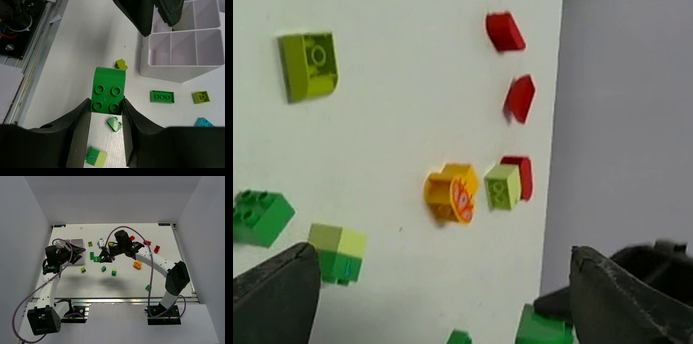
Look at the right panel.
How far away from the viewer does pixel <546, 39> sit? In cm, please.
It's roughly 85.1 cm from the lens.
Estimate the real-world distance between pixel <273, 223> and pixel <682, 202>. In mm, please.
The distance is about 702 mm.
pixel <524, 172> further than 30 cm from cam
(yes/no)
yes
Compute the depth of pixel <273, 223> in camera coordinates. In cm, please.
The camera is 33.8 cm from pixel <273, 223>.
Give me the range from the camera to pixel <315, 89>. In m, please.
Looks like 0.382 m.
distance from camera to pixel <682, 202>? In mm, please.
The depth is 853 mm.
